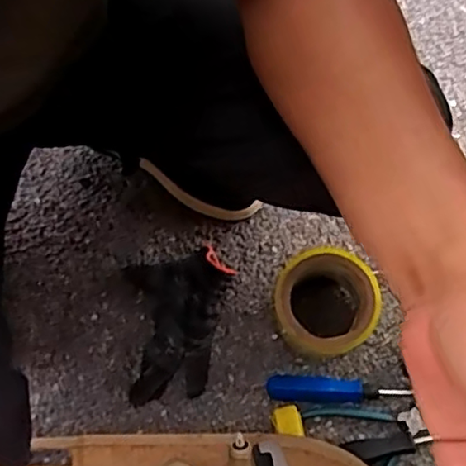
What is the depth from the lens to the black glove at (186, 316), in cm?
69.7
